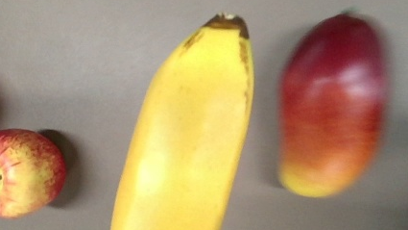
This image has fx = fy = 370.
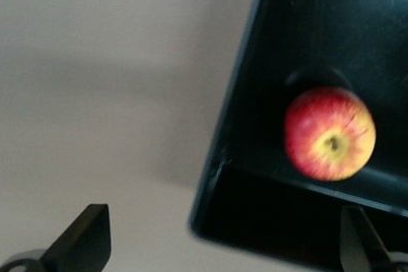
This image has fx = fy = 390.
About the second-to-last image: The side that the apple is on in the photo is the left.
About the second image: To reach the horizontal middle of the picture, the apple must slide left.
